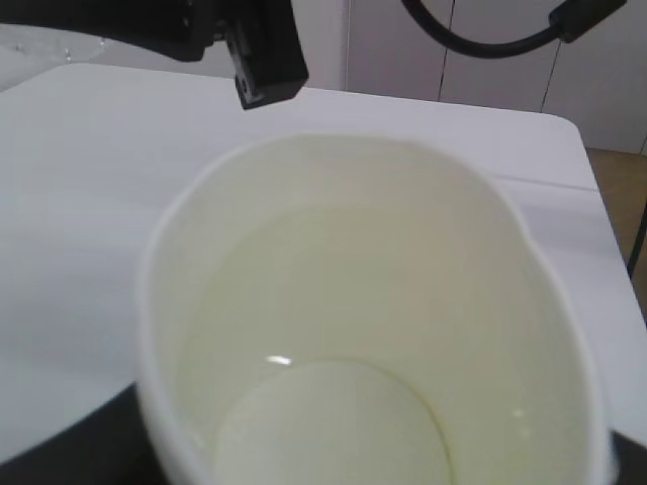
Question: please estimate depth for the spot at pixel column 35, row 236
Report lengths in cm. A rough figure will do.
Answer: 31

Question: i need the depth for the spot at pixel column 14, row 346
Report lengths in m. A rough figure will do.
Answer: 0.24

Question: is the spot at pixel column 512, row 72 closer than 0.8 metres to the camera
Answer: no

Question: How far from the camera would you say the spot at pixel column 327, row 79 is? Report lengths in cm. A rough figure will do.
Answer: 173

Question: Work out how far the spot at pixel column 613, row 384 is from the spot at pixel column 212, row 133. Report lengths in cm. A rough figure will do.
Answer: 34

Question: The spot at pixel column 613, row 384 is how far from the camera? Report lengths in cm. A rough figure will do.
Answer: 23

